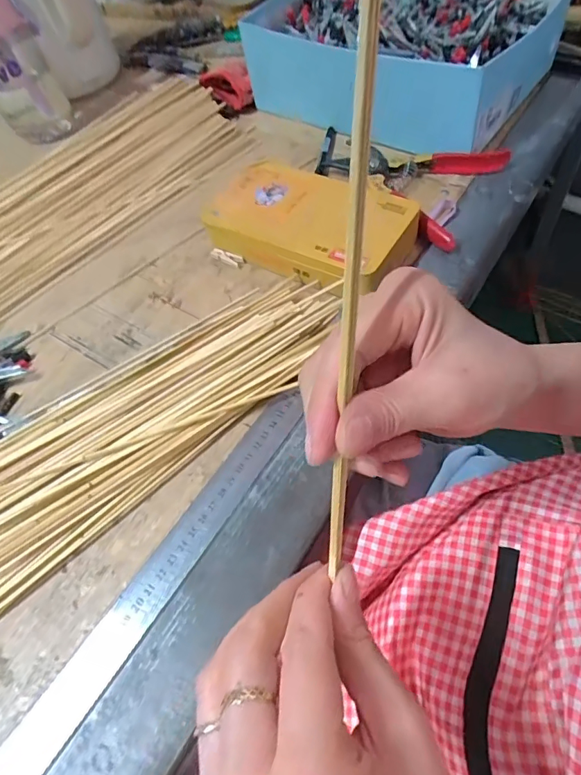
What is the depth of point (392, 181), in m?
0.46
